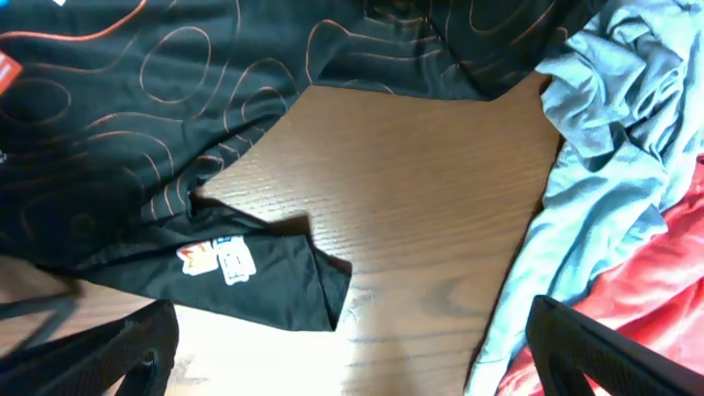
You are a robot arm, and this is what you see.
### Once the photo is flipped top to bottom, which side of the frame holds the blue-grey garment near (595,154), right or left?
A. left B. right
B.

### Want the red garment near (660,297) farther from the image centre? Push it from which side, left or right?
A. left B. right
A.

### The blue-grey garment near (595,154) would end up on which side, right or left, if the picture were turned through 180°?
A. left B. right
A.

